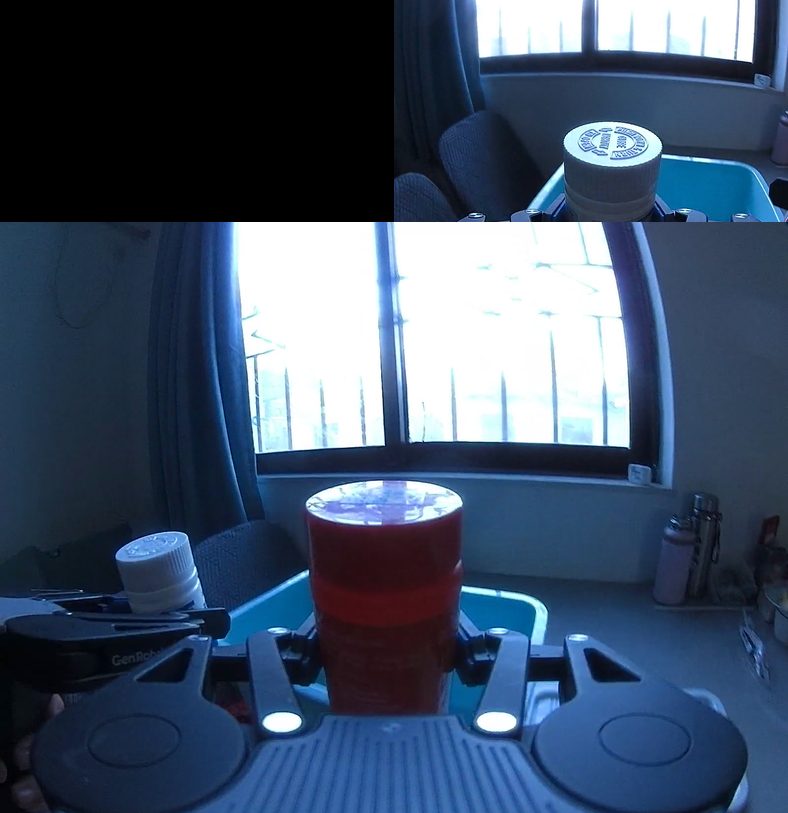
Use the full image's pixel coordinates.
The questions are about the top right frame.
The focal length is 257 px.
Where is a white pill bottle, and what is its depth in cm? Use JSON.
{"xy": [611, 192], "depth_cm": 9.2}
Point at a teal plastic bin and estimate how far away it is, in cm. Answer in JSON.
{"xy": [711, 185], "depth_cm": 43.0}
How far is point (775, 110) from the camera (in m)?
0.81
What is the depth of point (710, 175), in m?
0.43
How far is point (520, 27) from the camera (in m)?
0.96
